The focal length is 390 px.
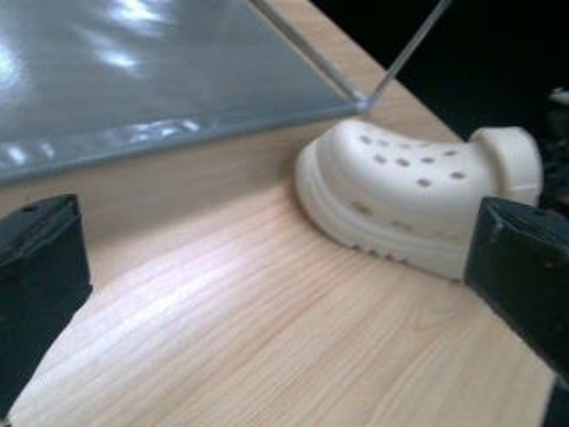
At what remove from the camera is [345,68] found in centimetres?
53.9

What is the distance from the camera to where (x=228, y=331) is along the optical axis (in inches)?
8.28

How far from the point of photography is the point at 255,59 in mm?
419

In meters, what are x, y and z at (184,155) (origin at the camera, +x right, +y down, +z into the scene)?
(-0.073, -0.042, 0.276)

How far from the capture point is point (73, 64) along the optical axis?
0.277m

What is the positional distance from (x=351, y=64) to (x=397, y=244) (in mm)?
344

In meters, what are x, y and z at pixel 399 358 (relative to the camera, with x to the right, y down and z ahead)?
(0.074, 0.095, 0.259)

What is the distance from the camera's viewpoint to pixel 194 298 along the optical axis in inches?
8.36

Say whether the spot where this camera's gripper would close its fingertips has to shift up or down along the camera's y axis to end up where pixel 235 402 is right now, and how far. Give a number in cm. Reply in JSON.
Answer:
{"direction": "down", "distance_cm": 9.2}

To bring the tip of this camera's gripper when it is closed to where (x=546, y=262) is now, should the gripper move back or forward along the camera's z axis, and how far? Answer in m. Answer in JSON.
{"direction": "back", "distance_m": 0.040}

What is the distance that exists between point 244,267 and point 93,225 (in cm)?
9.3

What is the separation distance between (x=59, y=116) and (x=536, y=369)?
1.320 ft

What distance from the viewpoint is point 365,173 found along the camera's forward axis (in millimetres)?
275

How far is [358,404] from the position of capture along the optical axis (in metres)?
0.223

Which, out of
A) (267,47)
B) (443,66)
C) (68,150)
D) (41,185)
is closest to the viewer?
(41,185)

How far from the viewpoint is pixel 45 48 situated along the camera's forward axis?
273 millimetres

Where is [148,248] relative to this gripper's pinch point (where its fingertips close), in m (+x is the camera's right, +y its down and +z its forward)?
(-0.079, 0.018, 0.104)

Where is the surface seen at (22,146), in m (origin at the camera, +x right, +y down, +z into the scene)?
(-0.155, -0.039, 0.214)

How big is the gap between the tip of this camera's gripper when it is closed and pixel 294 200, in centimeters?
19.4

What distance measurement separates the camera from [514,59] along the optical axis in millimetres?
613

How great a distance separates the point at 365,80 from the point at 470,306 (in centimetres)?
33.9

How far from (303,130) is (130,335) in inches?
10.02

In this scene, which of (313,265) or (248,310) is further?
(313,265)

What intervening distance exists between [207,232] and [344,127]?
131mm

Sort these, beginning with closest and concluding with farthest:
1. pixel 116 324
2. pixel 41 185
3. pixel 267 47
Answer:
pixel 116 324 < pixel 41 185 < pixel 267 47

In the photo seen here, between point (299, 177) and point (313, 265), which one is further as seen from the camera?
point (299, 177)

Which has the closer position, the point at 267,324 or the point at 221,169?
the point at 267,324
